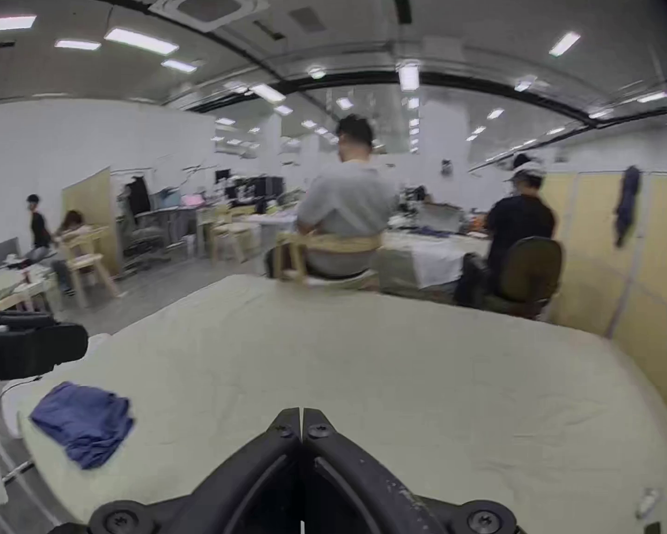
(1) distance camera pixel (355, 217)
Answer in m.
Solution: 1.15
(2) How far is pixel (308, 242) from me, looking through this camera (m)?
Solution: 1.23
(3) Range to pixel (249, 430) (m)?
Solution: 0.42
(4) Check whether the distance from the camera to pixel (361, 88) is below 4 m.
Solution: no
